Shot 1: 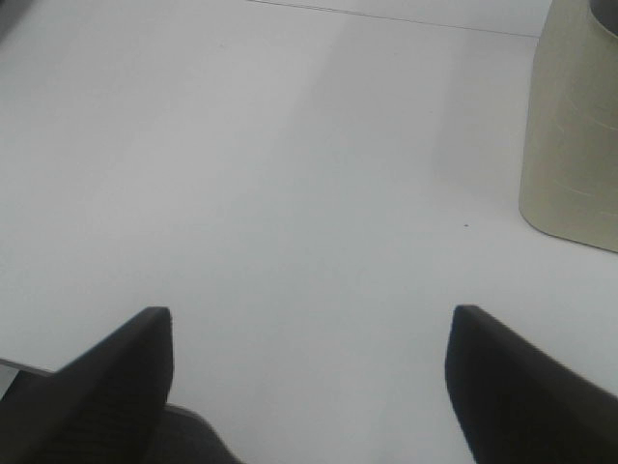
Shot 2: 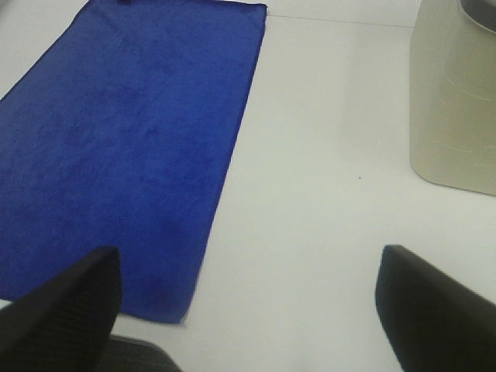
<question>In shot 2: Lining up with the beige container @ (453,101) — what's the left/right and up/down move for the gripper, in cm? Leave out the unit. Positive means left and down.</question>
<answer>[-19.9, -0.4]</answer>
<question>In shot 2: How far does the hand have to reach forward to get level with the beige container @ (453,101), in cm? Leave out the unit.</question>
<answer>26.4</answer>
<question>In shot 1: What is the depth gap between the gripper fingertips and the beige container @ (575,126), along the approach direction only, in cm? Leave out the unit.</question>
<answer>26.3</answer>
